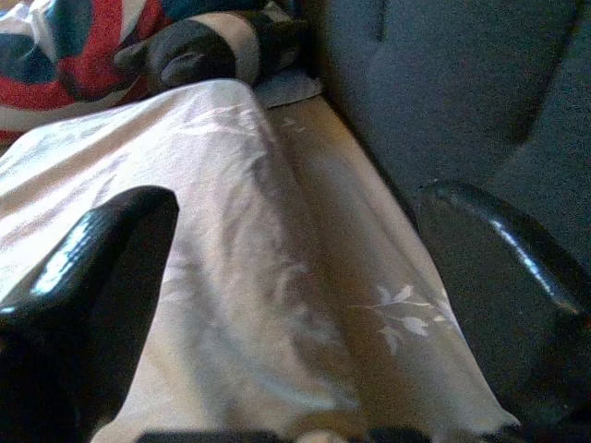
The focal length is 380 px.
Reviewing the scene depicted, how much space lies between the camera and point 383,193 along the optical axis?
1.642 feet

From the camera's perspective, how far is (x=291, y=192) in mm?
363

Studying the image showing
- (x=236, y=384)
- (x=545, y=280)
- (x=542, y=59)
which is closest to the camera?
(x=545, y=280)

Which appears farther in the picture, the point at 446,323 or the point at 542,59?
the point at 446,323

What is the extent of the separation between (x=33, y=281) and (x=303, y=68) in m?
0.732

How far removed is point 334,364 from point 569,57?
0.684 ft

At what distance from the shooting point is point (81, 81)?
1.968 ft

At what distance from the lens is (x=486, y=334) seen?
0.246 feet

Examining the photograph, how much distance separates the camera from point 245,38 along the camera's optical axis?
58.4 centimetres

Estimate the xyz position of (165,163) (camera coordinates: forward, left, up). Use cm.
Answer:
(36.2, 12.6, 5.4)

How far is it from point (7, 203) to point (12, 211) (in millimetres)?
20

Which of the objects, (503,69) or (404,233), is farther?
(404,233)

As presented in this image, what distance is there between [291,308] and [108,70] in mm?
572

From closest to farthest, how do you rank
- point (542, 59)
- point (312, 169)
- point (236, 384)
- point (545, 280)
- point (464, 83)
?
point (545, 280), point (236, 384), point (542, 59), point (464, 83), point (312, 169)

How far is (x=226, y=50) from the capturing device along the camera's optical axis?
0.564m

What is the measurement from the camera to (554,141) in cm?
21.6

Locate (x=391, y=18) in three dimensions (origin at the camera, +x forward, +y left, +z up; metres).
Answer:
(0.401, -0.105, 0.218)

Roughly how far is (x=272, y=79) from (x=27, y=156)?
402mm

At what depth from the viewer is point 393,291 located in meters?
0.377

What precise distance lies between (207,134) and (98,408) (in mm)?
358

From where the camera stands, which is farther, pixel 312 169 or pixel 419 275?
pixel 312 169

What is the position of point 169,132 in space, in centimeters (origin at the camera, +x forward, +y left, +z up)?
(41.6, 14.1, 9.8)

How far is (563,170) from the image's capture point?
0.699 feet
